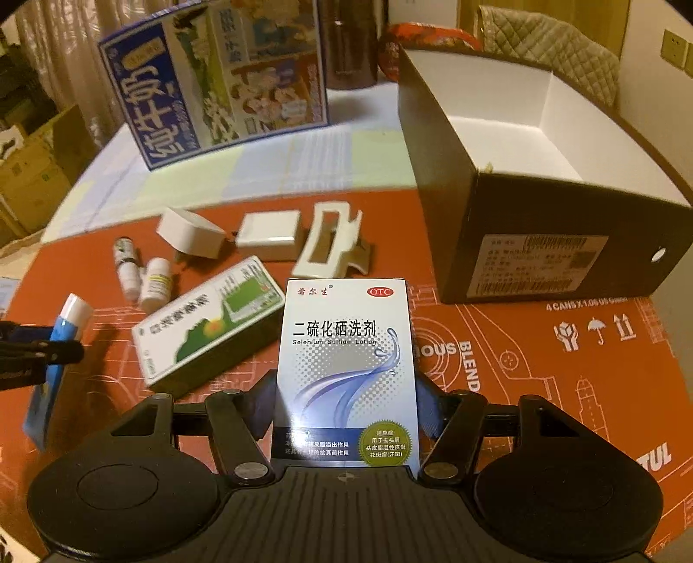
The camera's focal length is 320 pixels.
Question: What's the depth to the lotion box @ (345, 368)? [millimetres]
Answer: 128 mm

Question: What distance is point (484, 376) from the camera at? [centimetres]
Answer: 20.3 cm

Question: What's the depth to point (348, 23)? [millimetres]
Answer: 398 mm

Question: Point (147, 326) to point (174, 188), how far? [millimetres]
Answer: 237 mm

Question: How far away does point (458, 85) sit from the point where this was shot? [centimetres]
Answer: 37.3 cm

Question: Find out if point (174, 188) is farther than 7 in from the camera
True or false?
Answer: true

